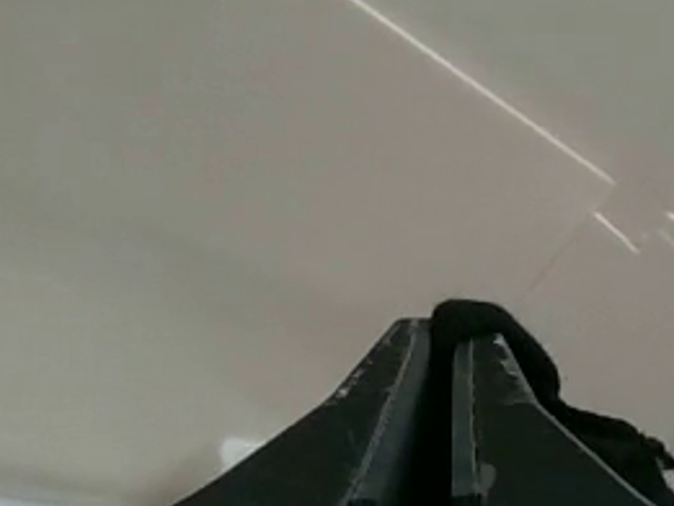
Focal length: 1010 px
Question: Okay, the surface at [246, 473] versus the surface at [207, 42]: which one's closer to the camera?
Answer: The surface at [246, 473], by the look of it.

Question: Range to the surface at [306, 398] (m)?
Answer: That's 1.070 meters.

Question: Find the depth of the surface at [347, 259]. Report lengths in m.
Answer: 0.965 meters from the camera.

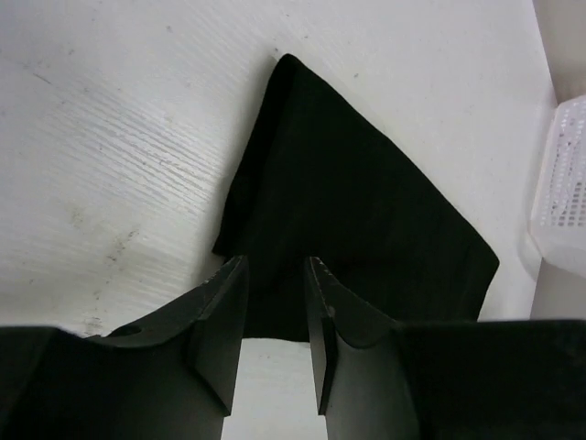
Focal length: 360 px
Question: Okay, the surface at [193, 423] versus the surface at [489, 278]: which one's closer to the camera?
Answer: The surface at [193, 423], by the look of it.

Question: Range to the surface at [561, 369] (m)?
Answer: That's 0.031 meters.

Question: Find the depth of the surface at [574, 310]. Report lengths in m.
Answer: 0.722 meters from the camera.

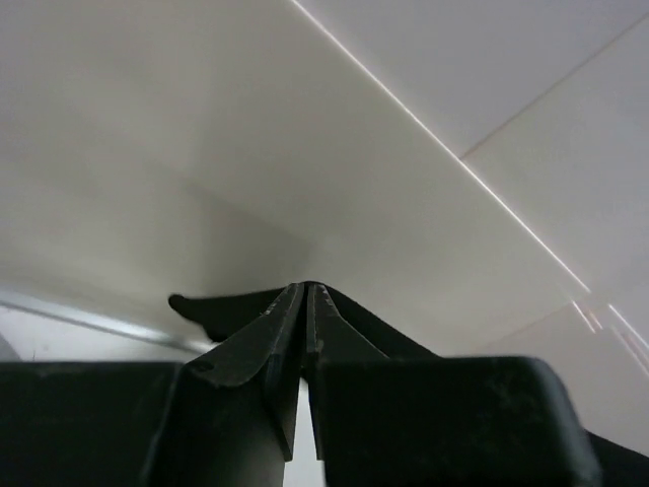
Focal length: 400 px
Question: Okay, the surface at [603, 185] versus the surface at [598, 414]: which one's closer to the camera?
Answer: The surface at [603, 185], by the look of it.

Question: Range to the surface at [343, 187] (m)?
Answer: That's 0.510 meters.

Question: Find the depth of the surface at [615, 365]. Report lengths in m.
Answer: 0.756 meters from the camera.

